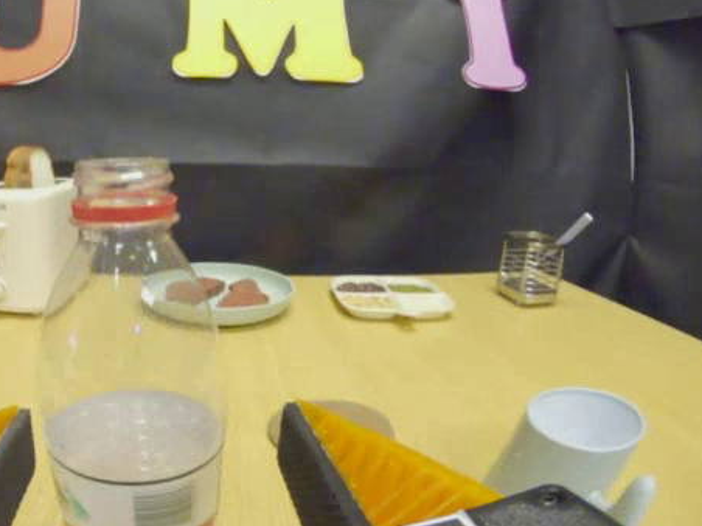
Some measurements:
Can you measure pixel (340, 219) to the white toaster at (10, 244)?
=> 581 mm
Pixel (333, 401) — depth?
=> 411 mm
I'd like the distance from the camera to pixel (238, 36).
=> 801 mm
